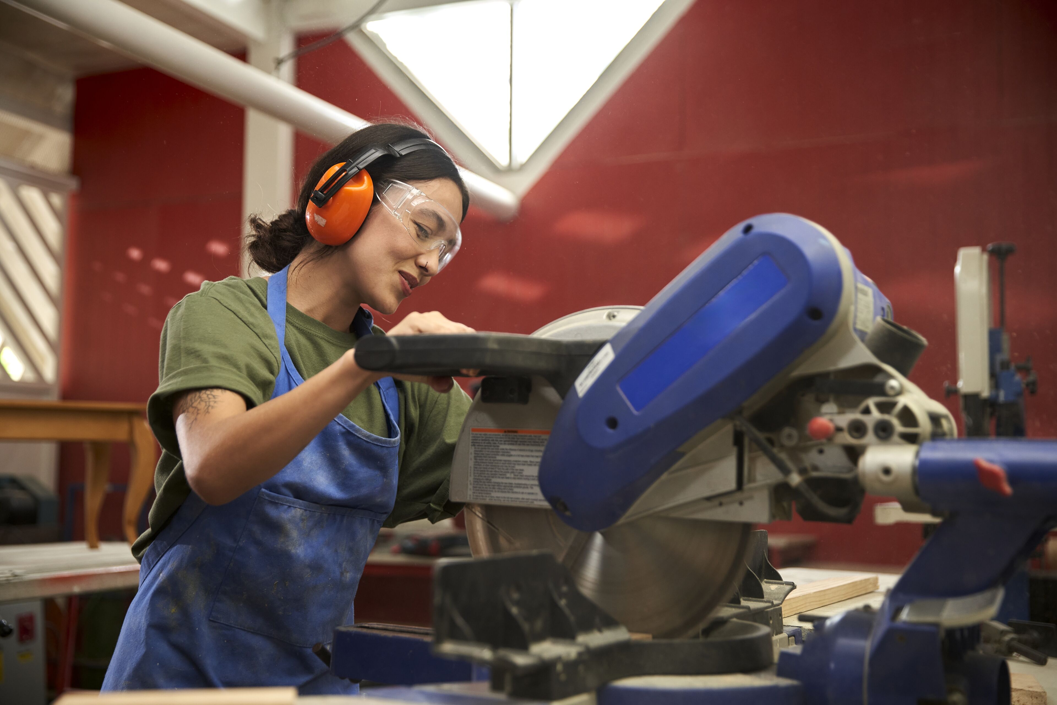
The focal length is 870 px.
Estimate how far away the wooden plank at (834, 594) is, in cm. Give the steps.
Endpoints: (782, 605), (877, 576)
Physical span ≈ 19.6 cm
Apparent span = sqrt((877 - 782)^2 + (605 - 576)^2) = 99 px
Depth = focal length * physical span / apparent span = 870 * 19.6 / 99 = 172.2 cm
